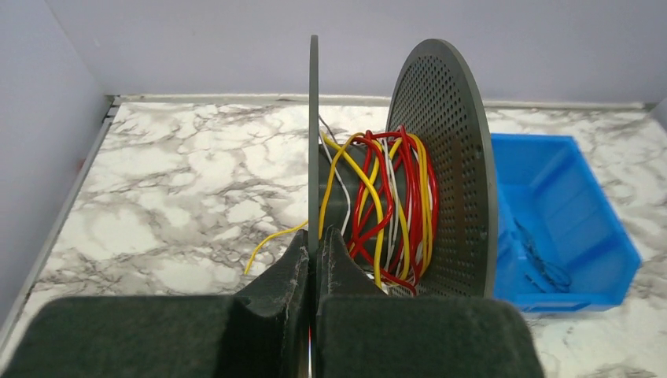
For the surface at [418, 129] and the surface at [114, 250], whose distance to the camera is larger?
the surface at [114, 250]
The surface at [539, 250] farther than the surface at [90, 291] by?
0.070 m
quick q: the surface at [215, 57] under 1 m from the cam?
yes
